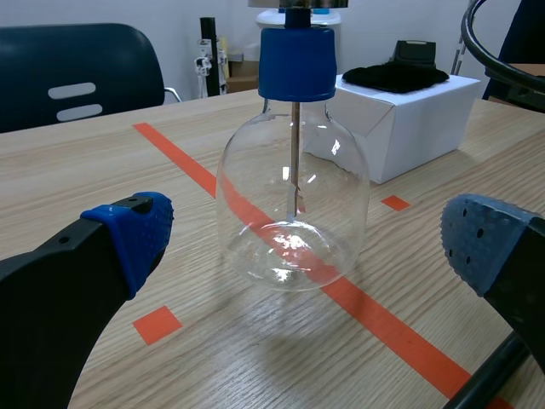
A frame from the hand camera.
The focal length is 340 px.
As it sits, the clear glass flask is 10.3 cm tall.
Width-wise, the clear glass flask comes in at 8.5 cm.
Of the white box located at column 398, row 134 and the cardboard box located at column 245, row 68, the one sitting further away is the cardboard box.
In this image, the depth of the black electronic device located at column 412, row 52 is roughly 226.6 cm.
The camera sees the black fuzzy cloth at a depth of 32.6 cm.
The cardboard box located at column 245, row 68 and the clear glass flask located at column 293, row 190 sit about 217.8 cm from each other.
